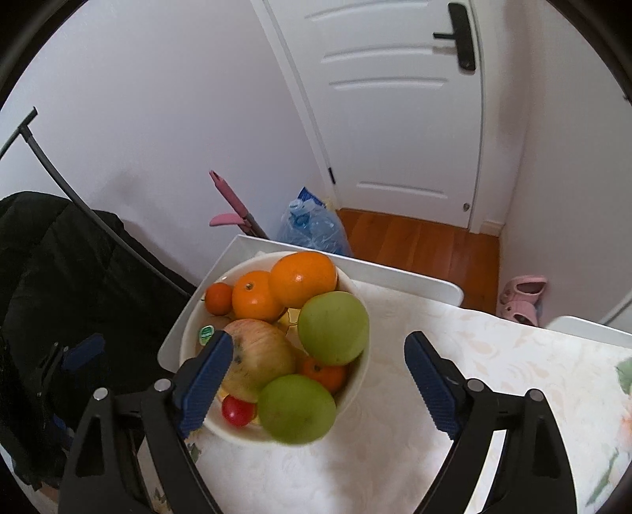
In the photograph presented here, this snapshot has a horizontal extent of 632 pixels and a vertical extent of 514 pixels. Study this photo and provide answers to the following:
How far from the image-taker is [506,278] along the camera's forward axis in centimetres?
79.2

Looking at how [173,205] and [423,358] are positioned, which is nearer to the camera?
[423,358]

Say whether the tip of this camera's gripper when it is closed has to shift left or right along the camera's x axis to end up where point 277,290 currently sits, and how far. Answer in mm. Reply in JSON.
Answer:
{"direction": "left", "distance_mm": 34}

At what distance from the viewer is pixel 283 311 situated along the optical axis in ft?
0.789

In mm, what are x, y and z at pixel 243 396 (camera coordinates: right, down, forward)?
(-57, 99, 163)

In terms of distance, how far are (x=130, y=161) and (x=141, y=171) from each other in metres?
0.047

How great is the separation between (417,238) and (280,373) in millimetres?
1150

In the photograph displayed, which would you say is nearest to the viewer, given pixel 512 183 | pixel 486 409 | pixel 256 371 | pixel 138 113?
pixel 486 409

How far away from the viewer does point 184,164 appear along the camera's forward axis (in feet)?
1.983

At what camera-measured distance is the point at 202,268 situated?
2.508ft

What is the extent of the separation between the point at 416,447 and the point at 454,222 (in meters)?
1.227

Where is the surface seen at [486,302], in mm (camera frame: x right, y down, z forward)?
(740, 143, 857)

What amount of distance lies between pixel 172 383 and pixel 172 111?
2.486 ft

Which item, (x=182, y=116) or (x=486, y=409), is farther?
(x=182, y=116)

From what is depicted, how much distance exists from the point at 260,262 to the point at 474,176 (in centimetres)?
102.4

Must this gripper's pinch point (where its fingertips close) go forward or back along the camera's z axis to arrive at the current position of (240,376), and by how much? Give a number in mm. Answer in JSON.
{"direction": "forward", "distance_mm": 33}

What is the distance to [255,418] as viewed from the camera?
0.613ft

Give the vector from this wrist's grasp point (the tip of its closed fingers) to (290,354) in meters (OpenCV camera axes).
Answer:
(-0.021, 0.029, 0.050)

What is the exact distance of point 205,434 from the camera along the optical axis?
19.2 centimetres

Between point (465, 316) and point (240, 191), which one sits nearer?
point (465, 316)

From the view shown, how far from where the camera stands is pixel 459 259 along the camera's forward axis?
3.330 feet

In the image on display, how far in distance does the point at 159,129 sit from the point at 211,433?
72.0 cm

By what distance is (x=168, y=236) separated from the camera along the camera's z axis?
0.624 m

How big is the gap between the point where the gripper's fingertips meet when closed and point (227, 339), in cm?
4.9

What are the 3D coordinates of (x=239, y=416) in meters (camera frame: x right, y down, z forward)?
(-0.066, 0.126, 0.173)

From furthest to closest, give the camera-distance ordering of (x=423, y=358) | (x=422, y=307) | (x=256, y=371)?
(x=422, y=307), (x=256, y=371), (x=423, y=358)

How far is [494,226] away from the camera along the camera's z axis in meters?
0.971
